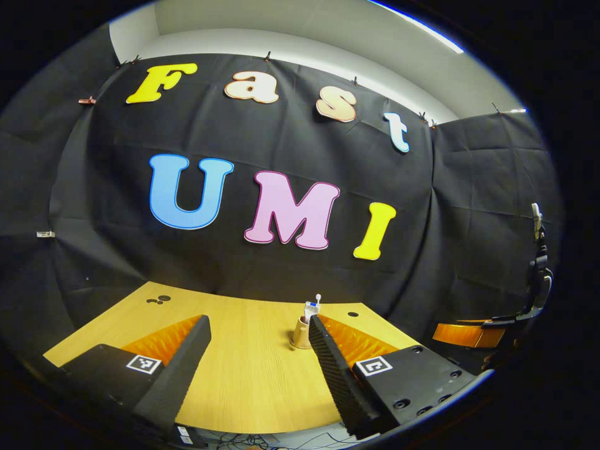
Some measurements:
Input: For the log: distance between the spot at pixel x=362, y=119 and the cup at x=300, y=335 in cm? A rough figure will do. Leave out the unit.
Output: 102
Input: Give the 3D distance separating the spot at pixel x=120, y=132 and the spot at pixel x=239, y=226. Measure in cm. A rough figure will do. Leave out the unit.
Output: 73
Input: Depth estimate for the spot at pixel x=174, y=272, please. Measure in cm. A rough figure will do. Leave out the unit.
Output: 72
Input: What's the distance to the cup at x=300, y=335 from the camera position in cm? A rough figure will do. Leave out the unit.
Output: 53
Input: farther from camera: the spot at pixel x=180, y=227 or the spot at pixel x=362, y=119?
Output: spot at pixel x=362, y=119
